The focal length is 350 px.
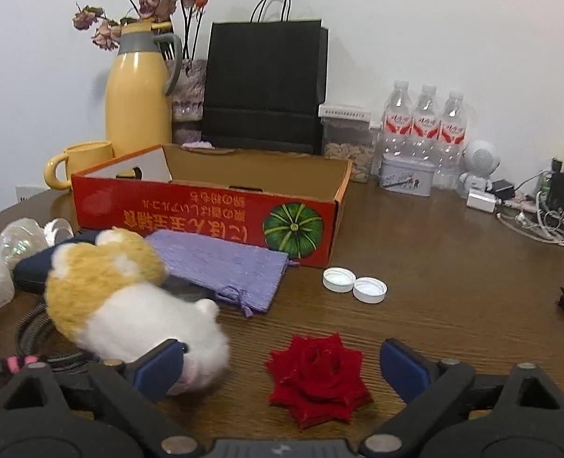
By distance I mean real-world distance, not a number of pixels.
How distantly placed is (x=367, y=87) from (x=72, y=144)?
36.79 inches

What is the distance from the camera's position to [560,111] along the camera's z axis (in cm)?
60.2

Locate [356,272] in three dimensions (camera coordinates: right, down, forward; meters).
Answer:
(0.076, 0.044, 0.349)

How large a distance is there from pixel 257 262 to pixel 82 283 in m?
0.177

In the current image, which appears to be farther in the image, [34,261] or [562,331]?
[562,331]

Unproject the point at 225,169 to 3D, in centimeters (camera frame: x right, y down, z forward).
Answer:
(-9.4, -9.9, 57.2)

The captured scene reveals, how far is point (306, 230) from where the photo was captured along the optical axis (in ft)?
1.091

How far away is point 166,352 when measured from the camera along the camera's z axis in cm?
11.5

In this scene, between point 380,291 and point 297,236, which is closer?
point 380,291

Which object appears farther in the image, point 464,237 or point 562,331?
point 464,237

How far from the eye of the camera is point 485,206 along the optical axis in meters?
0.598

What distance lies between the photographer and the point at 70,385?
7.3 cm

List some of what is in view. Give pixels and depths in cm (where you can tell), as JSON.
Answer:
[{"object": "purple drawstring pouch", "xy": [224, 268], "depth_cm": 29.8}, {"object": "red fabric rose", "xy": [317, 378], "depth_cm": 17.6}, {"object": "plush toy", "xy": [130, 301], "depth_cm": 17.0}, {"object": "braided cable", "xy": [37, 343]}, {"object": "red cardboard box", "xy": [210, 212], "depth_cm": 34.9}]

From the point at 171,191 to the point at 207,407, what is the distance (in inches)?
9.13

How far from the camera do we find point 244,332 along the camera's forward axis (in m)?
0.250

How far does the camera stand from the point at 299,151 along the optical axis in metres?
0.704

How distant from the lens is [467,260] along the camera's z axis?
39.0cm

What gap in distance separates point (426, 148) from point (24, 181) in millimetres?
1418
